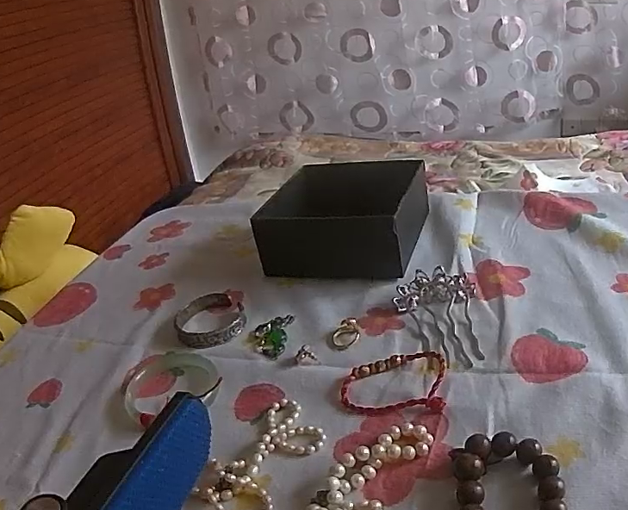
The range from the camera to the point at (x=256, y=302) is 435 mm.
Of the point at (x=559, y=291) and the silver cuff at (x=208, y=324), nearest the camera position is the point at (x=559, y=291).
Checking the point at (x=166, y=189) against the silver hair comb at (x=444, y=313), the farther from the camera turns out to be the point at (x=166, y=189).
